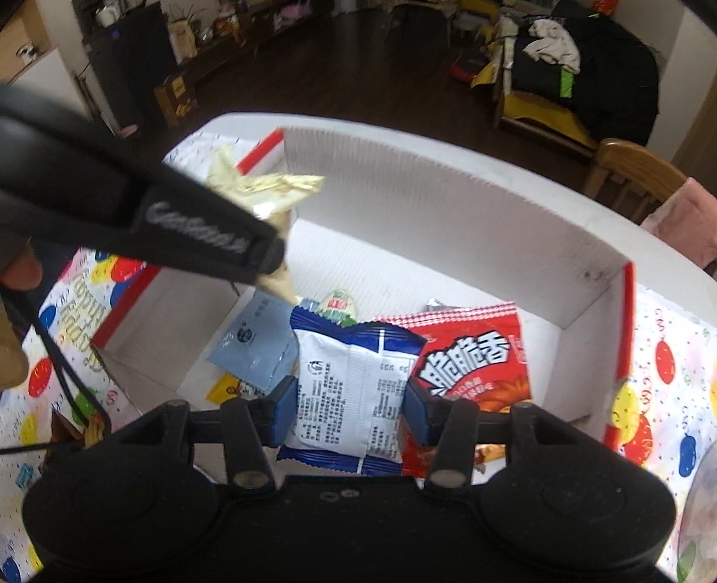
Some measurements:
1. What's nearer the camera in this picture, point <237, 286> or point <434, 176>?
It looks like point <434, 176> is nearer.
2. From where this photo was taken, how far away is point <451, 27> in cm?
About 219.5 centimetres.
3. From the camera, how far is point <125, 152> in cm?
It's about 4.1 centimetres away.
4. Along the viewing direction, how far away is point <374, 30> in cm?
Somewhere near 254.0 centimetres.
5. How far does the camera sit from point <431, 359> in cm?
Its depth is about 18.8 centimetres.
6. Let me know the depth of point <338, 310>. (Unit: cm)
Depth: 25.6 centimetres.
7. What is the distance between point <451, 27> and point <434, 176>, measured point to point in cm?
Approximately 331.0 centimetres.
